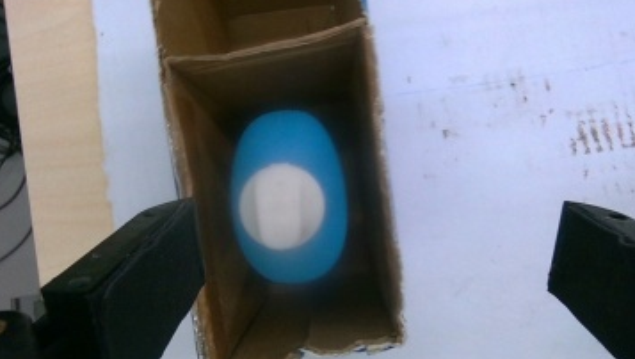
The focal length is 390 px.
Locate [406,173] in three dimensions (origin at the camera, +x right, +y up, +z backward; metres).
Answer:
(0.080, 0.005, -0.341)

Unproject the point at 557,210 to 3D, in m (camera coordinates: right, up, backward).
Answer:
(0.216, -0.028, -0.335)

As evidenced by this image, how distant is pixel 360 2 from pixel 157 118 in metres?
0.239

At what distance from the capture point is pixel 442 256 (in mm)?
337

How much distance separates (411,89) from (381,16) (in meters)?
0.072

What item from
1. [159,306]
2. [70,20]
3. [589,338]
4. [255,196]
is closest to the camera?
[159,306]

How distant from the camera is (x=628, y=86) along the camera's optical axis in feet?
1.107

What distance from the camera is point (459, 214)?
338 millimetres

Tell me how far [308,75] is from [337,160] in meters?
0.072

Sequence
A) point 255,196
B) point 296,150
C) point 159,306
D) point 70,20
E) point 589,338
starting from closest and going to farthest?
point 159,306 < point 255,196 < point 296,150 < point 589,338 < point 70,20

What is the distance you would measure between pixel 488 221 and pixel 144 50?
0.345 meters

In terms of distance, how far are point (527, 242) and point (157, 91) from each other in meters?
0.359

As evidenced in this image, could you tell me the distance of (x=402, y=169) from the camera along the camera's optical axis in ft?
1.120

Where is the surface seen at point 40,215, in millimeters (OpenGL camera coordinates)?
(-261, -35, -374)

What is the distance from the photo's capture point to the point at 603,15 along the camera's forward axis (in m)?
0.341

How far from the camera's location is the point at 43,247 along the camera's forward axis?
373mm

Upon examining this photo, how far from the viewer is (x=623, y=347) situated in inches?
2.80

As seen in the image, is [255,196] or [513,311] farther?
[513,311]

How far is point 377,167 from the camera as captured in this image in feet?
0.605

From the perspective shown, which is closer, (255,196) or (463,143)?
(255,196)

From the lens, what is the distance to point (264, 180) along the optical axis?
0.493 feet

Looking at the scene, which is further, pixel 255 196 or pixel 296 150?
pixel 296 150

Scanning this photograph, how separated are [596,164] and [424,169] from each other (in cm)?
15.7
